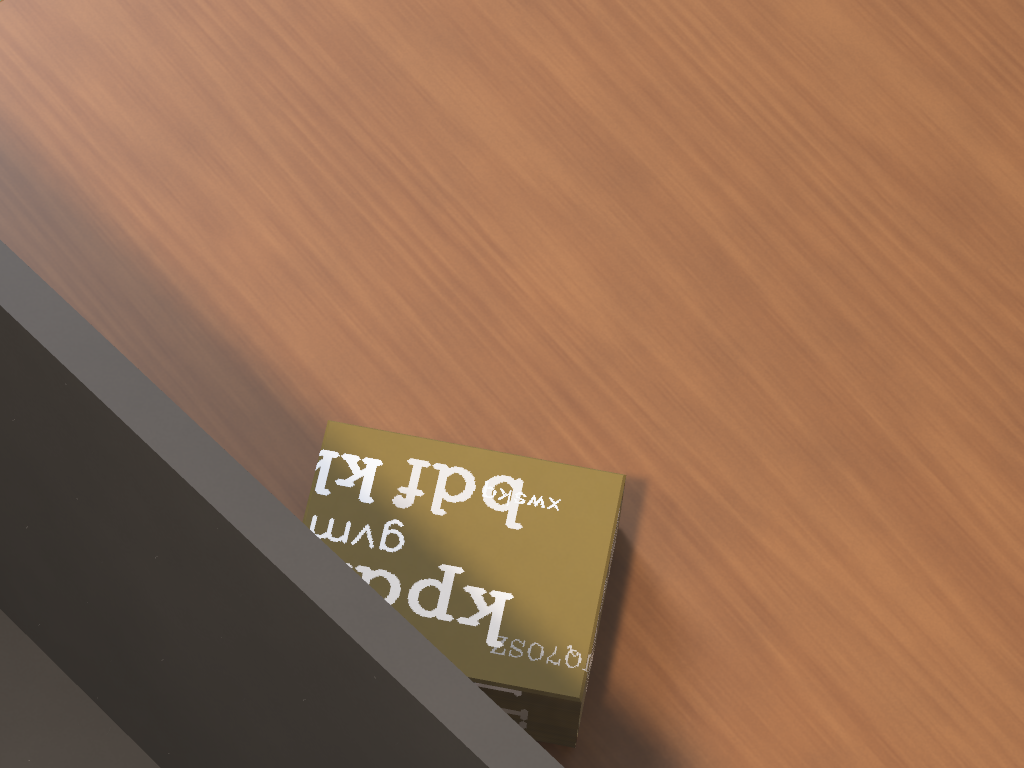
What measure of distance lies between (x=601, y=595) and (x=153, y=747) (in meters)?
0.124

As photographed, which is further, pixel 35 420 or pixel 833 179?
pixel 833 179

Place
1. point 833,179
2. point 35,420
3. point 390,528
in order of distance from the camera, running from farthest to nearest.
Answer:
1. point 833,179
2. point 390,528
3. point 35,420

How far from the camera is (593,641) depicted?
0.968 meters

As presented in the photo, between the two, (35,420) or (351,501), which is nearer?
(35,420)

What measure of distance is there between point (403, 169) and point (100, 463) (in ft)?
0.798

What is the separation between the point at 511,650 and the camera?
96.5cm

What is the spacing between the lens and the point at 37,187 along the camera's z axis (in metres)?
1.069

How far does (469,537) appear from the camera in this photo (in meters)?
0.982

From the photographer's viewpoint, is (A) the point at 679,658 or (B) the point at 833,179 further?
(B) the point at 833,179

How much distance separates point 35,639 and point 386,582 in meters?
0.096

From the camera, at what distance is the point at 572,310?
3.463 ft

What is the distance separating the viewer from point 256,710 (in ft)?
2.893

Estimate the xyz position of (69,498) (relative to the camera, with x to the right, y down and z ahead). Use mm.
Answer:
(-106, 28, 891)

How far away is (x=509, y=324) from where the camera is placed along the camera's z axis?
1052mm

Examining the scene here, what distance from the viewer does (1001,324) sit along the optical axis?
1.060m

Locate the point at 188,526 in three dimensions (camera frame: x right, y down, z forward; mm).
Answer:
(-73, 32, 839)

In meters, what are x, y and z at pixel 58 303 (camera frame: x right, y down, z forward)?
(-0.104, -0.018, 0.846)

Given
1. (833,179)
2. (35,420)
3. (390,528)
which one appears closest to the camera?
(35,420)

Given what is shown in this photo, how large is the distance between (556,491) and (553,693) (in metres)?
0.061

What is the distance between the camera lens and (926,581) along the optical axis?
3.326ft

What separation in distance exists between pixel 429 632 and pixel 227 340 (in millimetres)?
125

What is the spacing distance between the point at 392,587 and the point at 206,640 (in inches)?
4.07
